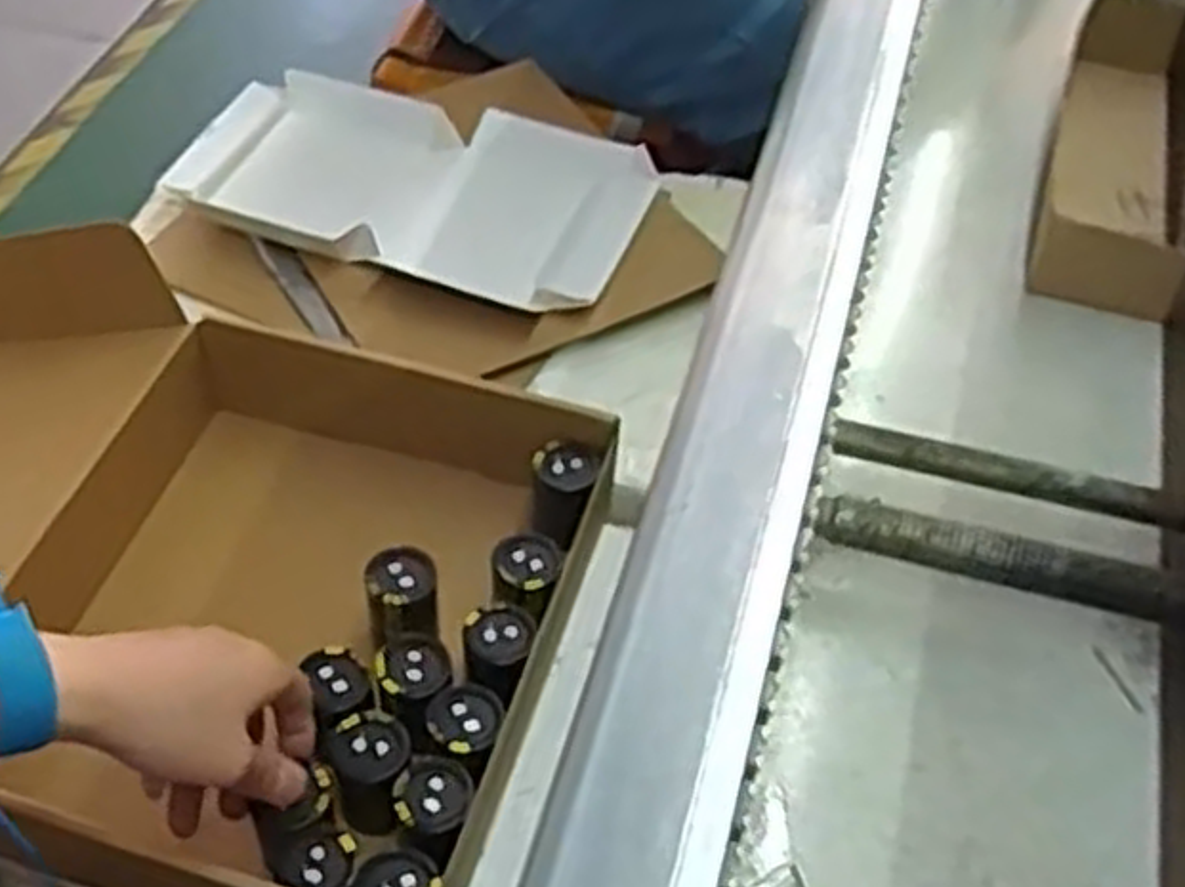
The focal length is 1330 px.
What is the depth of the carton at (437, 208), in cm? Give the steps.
Opposite edges: (207, 126), (630, 246)
Physical size ≈ 28.7 cm
Size in pixels = √((630 - 207)² + (246 - 126)²) = 440 px
Depth = focal length × physical size / size in pixels = 1330 × 28.7 / 440 = 86.8 cm
